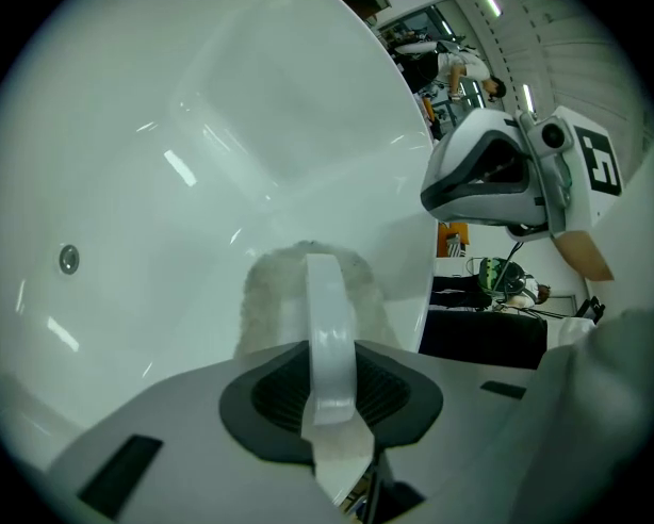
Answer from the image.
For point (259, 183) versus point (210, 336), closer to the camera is point (210, 336).
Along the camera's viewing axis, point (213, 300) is 14 inches out.
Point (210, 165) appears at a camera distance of 14 inches.
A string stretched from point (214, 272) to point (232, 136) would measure 16 inches.
